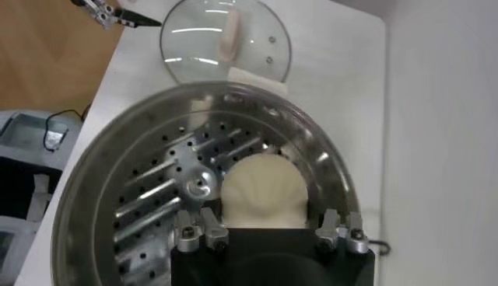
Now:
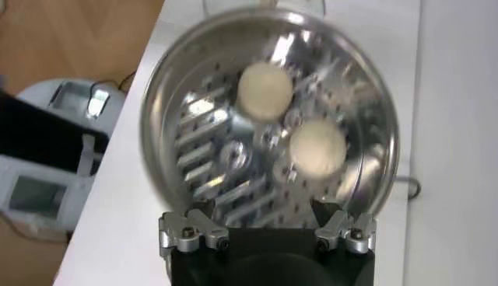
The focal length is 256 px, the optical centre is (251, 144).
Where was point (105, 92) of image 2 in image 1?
[63, 124]
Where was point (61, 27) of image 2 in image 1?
[17, 50]
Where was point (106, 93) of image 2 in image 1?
[65, 126]
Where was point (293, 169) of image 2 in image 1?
hidden
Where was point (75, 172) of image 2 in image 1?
[24, 217]
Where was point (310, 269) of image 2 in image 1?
on the gripper
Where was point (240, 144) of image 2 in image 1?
hidden
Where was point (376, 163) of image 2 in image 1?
hidden
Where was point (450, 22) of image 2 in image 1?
[414, 66]
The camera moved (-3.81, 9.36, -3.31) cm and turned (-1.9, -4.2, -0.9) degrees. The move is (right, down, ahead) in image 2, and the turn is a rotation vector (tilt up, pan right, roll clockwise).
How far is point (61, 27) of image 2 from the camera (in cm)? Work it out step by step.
Same point in image 1: (17, 50)
Lens distortion: small
With the camera's turn undone = (17, 50) rotated by (1.9, 4.2, 0.9) degrees = (48, 43)
Shift in y = 43 - 27 = 16 px
Pixels from centre = 43 - 144 = -101 px
Depth = (focal length * move down - pixels from centre * move ahead) / shift = (256 * 9.36 - (-101) * (-3.31)) / 16 = (2396.16 - 334.31) / 16 = 2061.85 / 16 = 128.9 cm
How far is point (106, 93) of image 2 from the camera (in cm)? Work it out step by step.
Same point in image 1: (65, 126)
Lens distortion: small
With the camera's turn undone = (65, 126) rotated by (1.9, 4.2, 0.9) degrees = (92, 116)
Shift in y = 116 - 93 = 23 px
Pixels from centre = 116 - 144 = -28 px
Depth = (focal length * move down - pixels from centre * move ahead) / shift = (256 * 9.36 - (-28) * (-3.31)) / 23 = (2396.16 - 92.68) / 23 = 2303.48 / 23 = 100.2 cm
